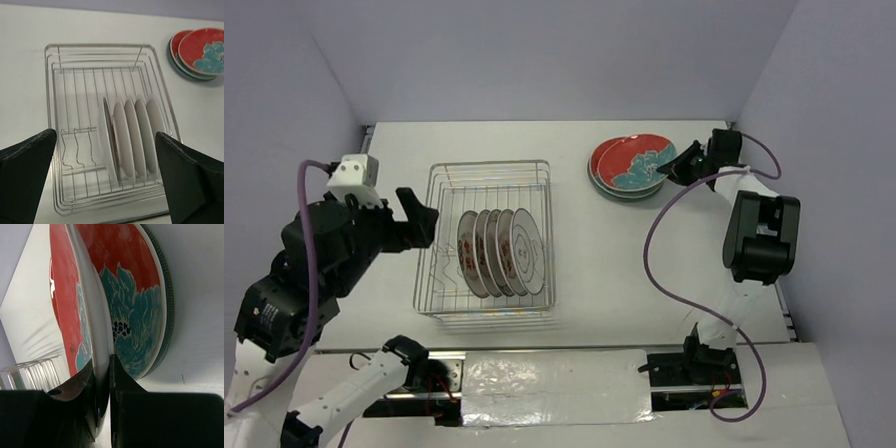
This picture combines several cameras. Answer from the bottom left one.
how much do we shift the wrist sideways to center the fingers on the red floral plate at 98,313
0.4 centimetres to the left

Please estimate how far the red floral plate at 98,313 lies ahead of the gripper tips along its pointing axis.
1.1 centimetres

